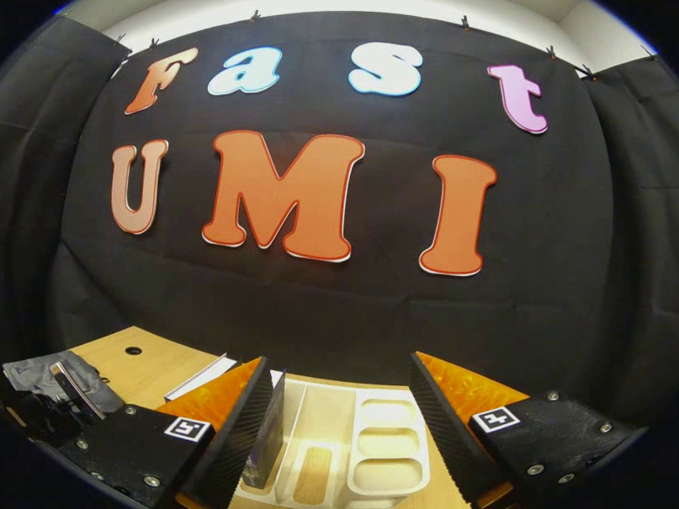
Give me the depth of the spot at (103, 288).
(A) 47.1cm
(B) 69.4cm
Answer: B
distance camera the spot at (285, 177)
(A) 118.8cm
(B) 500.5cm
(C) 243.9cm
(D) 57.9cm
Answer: D
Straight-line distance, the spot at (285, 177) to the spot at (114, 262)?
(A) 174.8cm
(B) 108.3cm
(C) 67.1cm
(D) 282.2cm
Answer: C
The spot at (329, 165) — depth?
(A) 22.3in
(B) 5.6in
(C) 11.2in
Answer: A
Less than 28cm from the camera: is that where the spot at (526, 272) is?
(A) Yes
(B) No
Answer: B
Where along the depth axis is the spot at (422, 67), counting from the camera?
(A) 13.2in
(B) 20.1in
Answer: B
